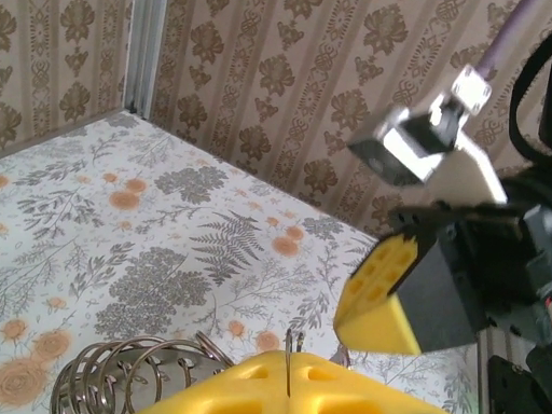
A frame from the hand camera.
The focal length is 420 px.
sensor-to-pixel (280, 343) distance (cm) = 48.1
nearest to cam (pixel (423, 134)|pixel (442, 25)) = pixel (423, 134)
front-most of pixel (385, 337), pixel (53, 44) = pixel (385, 337)
